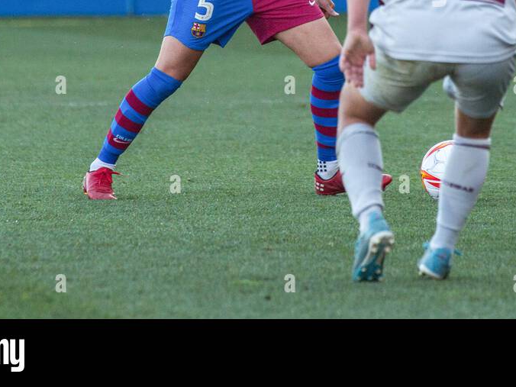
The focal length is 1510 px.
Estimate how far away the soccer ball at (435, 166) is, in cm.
667.2
